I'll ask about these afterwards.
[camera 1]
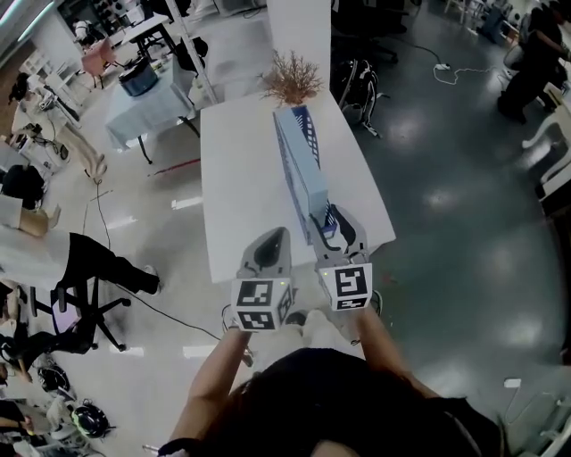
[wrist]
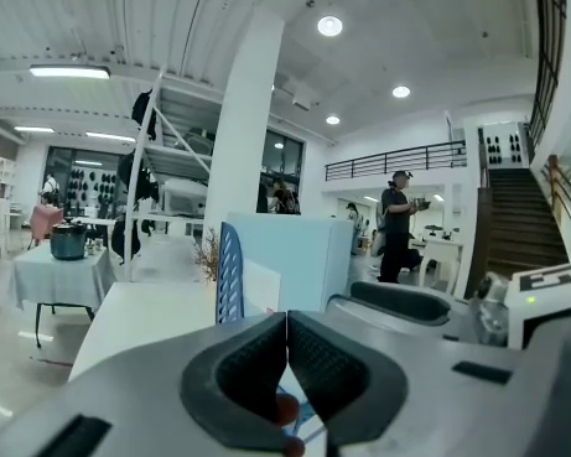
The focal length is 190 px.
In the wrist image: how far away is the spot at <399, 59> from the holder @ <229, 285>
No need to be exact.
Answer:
6368 mm
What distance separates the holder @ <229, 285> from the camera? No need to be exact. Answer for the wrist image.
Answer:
304 mm
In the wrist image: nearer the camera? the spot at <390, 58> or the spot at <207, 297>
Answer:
The spot at <207, 297>
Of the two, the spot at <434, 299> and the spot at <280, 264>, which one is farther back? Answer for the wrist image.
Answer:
The spot at <280, 264>
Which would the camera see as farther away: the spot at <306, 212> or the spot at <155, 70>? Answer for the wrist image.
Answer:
The spot at <306, 212>
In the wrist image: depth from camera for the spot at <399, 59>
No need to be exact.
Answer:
3441 mm
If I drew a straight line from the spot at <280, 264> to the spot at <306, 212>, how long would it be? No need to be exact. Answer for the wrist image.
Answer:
7238 mm
